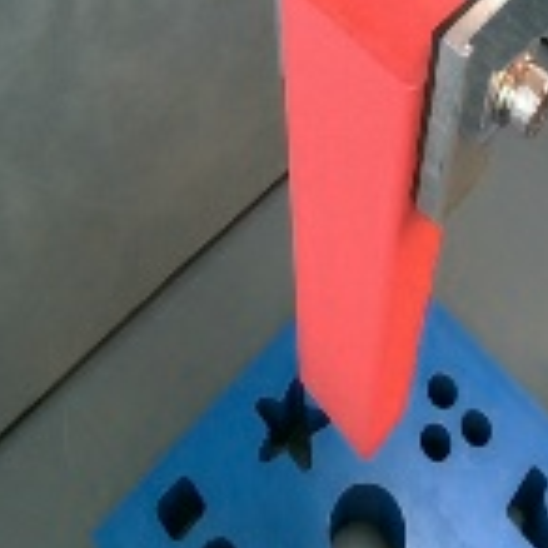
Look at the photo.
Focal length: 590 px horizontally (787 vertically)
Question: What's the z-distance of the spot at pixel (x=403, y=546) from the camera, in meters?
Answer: The depth is 0.329 meters.

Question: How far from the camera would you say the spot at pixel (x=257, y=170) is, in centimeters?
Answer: It's 49.6 centimeters away.

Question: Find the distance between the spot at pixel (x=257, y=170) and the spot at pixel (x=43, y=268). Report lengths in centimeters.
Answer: I get 17.3 centimeters.

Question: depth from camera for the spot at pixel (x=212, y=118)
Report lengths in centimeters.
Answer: It's about 47.2 centimeters away.

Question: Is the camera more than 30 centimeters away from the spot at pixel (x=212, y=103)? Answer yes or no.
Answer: yes

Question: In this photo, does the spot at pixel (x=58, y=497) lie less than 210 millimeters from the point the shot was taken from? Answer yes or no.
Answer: no

